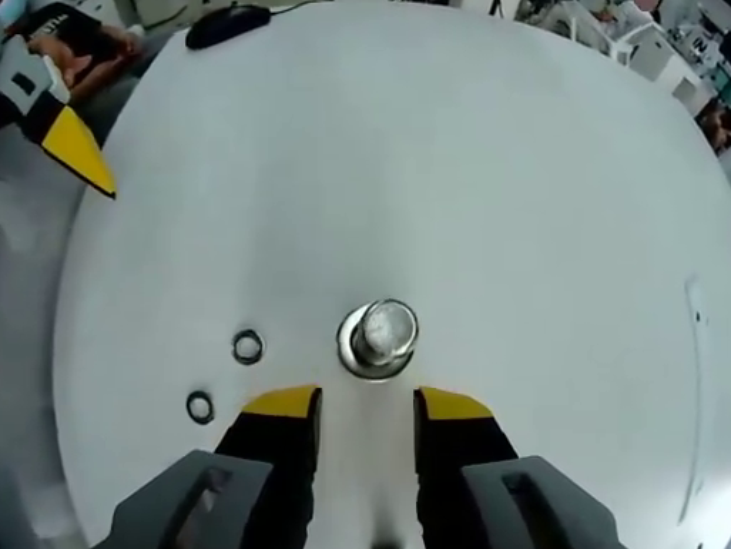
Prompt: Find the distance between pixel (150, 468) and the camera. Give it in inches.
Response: It's about 4.7 in away.

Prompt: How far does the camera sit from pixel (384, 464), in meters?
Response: I'd say 0.132 m.

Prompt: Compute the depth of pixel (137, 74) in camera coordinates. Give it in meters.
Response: Roughly 0.529 m from the viewpoint.

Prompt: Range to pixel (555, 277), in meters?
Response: About 0.169 m.

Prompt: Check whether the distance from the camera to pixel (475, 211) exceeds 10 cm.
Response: yes

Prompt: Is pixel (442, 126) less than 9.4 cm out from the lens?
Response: no

